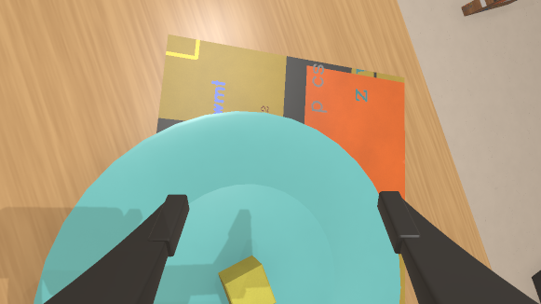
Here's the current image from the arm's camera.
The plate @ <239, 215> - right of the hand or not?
No.
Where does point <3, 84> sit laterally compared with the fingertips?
18.6 cm left.
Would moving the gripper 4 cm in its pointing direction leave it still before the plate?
Yes.
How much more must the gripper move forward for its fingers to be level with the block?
5.1 cm.
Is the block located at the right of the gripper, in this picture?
No.
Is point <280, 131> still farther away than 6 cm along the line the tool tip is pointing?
Yes.
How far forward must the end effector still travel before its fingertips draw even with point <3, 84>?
11.1 cm.
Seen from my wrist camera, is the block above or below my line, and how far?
12.1 cm down.
